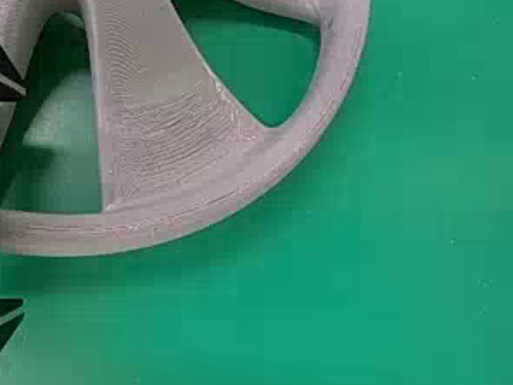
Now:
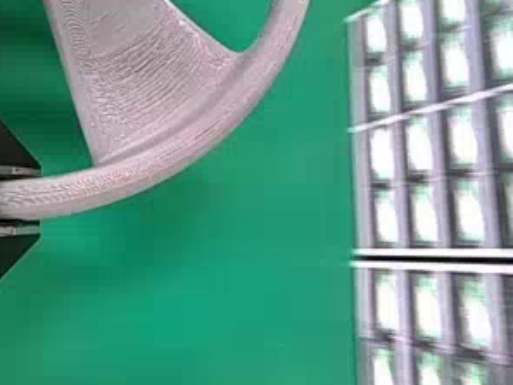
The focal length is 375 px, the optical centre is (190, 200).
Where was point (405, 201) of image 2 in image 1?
out of view
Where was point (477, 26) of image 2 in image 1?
out of view
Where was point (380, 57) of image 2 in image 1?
out of view
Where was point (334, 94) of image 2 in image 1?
out of view
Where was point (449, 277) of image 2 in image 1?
out of view
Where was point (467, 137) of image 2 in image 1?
out of view
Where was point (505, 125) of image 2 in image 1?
out of view
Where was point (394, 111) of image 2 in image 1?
out of view
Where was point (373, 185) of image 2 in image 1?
out of view
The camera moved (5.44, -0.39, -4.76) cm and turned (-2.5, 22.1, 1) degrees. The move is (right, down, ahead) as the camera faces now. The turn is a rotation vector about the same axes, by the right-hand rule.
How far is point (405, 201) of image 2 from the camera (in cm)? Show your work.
Same point in image 1: out of view, so can't triangulate
Depth ≈ 40.8 cm
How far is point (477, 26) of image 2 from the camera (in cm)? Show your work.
Same point in image 1: out of view, so can't triangulate
Depth ≈ 37.0 cm
